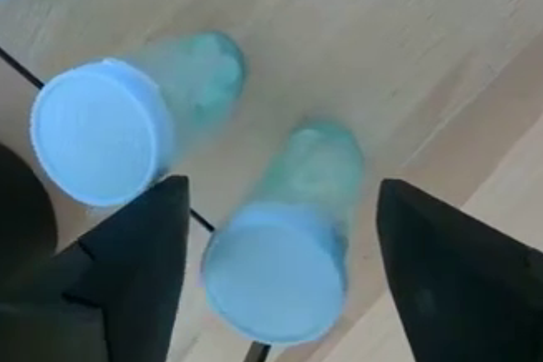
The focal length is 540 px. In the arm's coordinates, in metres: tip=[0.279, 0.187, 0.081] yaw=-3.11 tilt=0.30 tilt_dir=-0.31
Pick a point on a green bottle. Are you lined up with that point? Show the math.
Green bottle: at (273, 261)
Where the gripper would land: (286, 206)
Error right in the image ≈ 0.001 m
Error up in the image ≈ -0.002 m
Image right, in the arm's axes = (cos(yaw), sin(yaw)) = (cos(-3.11), sin(-3.11)) = (-1.000, -0.032)
Image up, in the arm's axes = (-sin(yaw), cos(yaw)) = (0.032, -1.000)
Move = error right × image right + error up × image up = 0.001 × (-1.000, -0.032) + (-0.002) × (0.032, -1.000) = (-0.001, 0.002) m
Target = tip + move = (0.279, 0.187) + (-0.001, 0.002) = (0.278, 0.189) m
Distance to move = √((-0.001)² + 0.002²) = 0.002 m
Lined up (within 0.02 m)? 0.002 < 0.02, so yes
